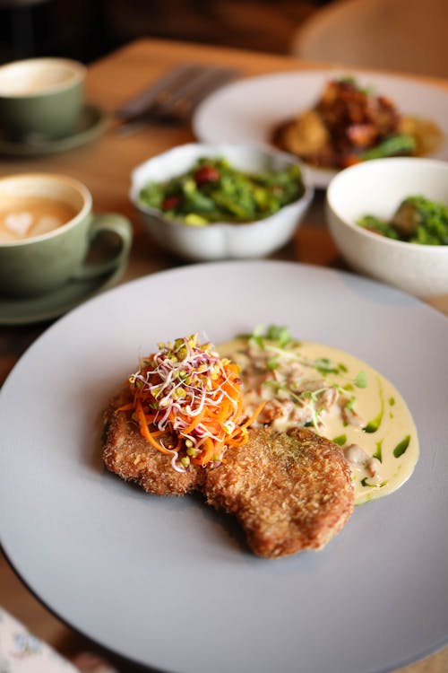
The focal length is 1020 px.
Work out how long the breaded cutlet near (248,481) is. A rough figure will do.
15 centimetres
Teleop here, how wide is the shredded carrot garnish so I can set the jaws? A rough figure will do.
7 centimetres
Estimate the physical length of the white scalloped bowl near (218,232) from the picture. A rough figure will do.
13 centimetres
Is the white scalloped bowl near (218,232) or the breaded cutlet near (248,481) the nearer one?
the breaded cutlet
